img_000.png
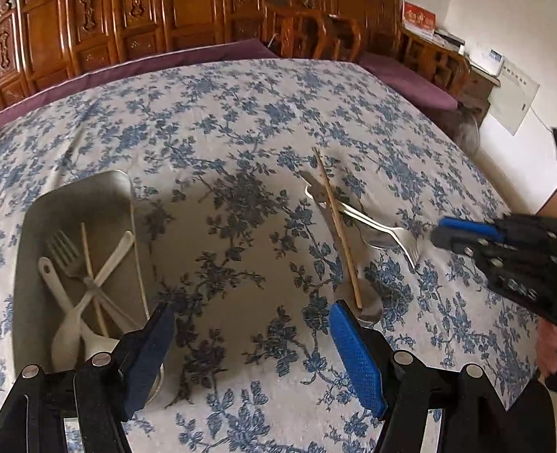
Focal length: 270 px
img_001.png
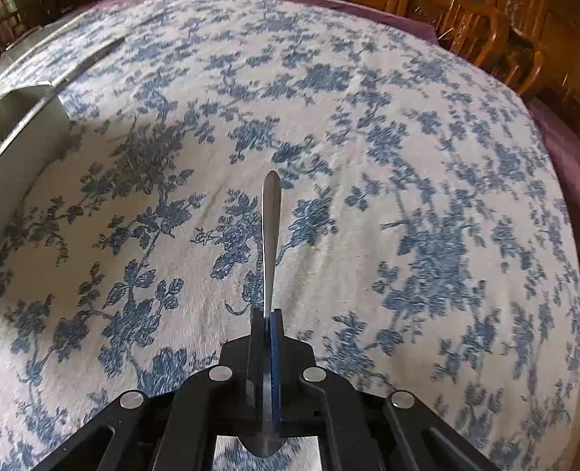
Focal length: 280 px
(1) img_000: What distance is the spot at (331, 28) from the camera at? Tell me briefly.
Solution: Roughly 621 millimetres.
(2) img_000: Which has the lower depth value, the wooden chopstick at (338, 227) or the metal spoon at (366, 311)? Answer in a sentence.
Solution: The metal spoon is in front.
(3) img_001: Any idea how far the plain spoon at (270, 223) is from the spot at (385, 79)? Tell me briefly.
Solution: Close to 253 millimetres.
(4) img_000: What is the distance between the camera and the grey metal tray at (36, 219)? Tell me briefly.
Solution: Around 182 millimetres.
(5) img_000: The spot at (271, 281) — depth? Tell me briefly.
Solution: Estimated at 229 millimetres.
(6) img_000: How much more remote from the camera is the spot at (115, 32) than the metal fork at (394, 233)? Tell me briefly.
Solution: by 513 millimetres
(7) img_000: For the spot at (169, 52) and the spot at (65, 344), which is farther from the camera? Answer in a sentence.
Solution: The farther one is the spot at (169, 52).
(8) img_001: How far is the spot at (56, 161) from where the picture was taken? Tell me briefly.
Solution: Around 185 millimetres.
